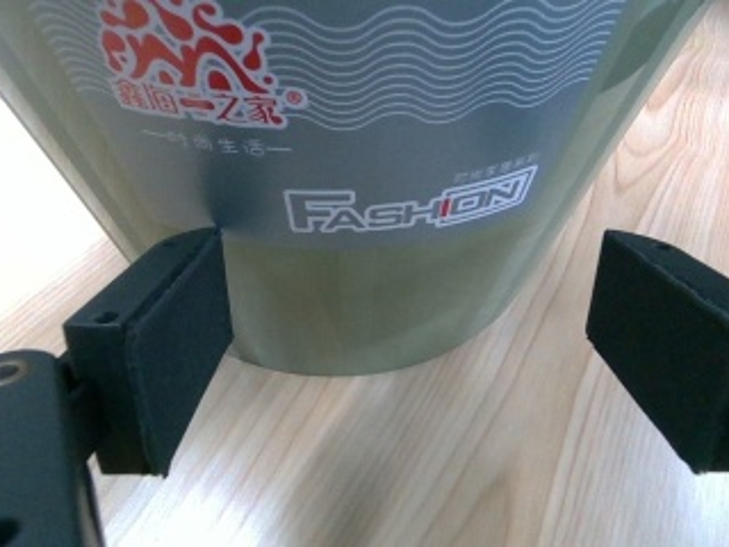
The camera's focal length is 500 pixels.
Report the depth value at the point at (636, 434). Use metres.
0.150 m

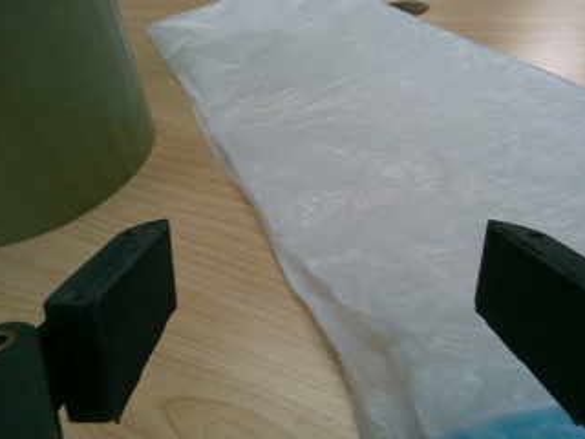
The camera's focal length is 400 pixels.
Report the depth value at the point at (342, 156). Use metres.
0.239 m

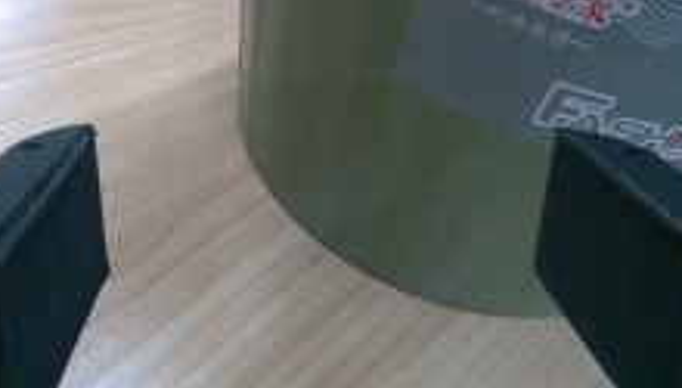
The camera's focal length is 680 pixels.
Report the depth value at the point at (482, 38). Use metres.
0.130 m

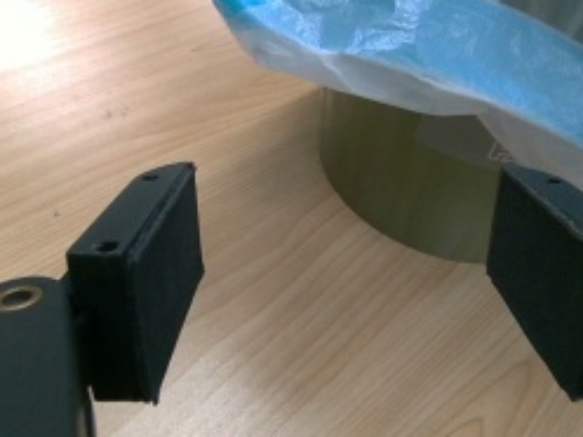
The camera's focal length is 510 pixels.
Report the depth value at the point at (356, 316). Use metres.
0.238 m

